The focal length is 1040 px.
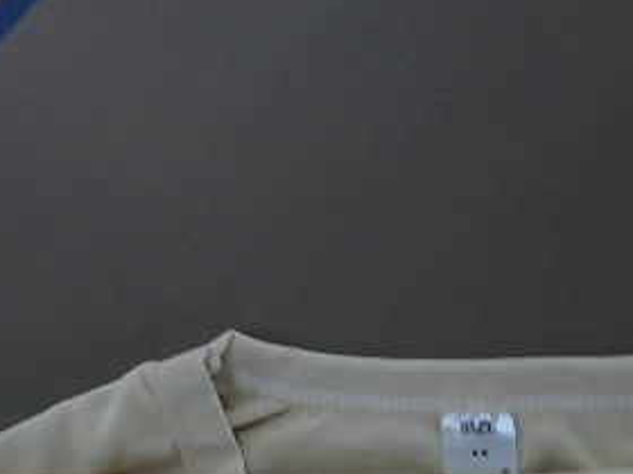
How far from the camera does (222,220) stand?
335 mm

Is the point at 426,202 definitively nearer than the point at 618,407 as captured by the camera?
No

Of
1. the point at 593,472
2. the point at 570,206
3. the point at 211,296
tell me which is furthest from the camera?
the point at 211,296

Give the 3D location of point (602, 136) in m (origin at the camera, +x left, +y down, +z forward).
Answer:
(-0.079, -0.028, 0.308)

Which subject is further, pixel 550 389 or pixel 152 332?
pixel 152 332

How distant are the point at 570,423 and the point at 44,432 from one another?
15.8 centimetres

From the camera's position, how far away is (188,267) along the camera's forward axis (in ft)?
1.099

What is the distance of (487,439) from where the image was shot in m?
0.298

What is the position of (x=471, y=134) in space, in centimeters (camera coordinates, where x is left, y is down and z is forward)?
(-4.5, -3.0, 31.9)

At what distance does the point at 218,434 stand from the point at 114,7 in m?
0.144

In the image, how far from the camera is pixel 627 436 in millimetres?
293

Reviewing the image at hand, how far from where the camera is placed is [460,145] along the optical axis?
1.050 ft

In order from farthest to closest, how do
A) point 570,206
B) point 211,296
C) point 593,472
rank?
point 211,296 > point 570,206 > point 593,472

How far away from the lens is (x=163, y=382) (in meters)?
0.320

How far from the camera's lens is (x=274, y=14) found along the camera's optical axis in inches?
13.09

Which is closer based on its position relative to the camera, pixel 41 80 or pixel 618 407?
pixel 618 407

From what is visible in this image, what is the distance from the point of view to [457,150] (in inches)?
12.60

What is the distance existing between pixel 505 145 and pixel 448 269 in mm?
39

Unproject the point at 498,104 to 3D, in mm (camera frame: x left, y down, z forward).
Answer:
(-52, -38, 317)

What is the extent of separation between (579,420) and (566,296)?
35 millimetres

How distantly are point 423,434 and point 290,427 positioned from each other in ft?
0.127

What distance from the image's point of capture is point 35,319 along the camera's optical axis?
13.50 inches

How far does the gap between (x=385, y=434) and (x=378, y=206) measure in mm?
69
